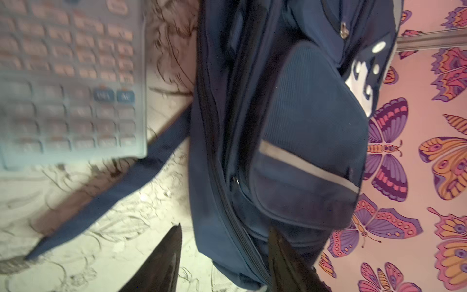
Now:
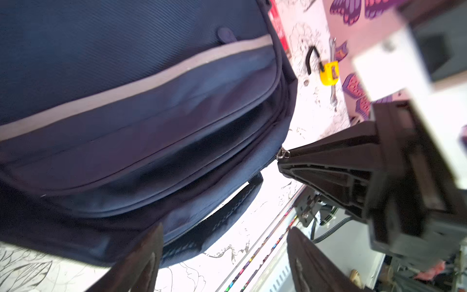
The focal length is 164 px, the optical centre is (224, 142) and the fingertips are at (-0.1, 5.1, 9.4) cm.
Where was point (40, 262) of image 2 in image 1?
[144, 222]
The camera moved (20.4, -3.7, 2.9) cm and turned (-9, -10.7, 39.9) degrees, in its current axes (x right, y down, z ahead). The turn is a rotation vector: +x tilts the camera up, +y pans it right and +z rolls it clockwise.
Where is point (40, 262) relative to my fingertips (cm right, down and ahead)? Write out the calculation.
In image 1: (144, 222)
Lens distortion: small
With the camera's turn undone = (144, 222) rotated by (9, 10.7, -39.9) degrees = (234, 210)
Shift in x = 234 − 40 = 194 px
Pixels from centre = 234 − 224 = 10 px
Depth = (focal length × move right − pixels from centre × move ahead) ÷ shift = (164 × 20.4 − 10 × 2.9) ÷ 194 = (3345.6 − 29) ÷ 194 = 3316.6 ÷ 194 = 17.1 cm
Right of the camera ≈ -19.2 cm
Down from the camera ≈ 11.8 cm
Offset = (right, down, depth) − fingertips = (-19.2, 11.8, 17.1) − (-0.1, 5.1, 9.4) = (-19.1, 6.7, 7.7) cm
Is that point where the fingertips would close? no
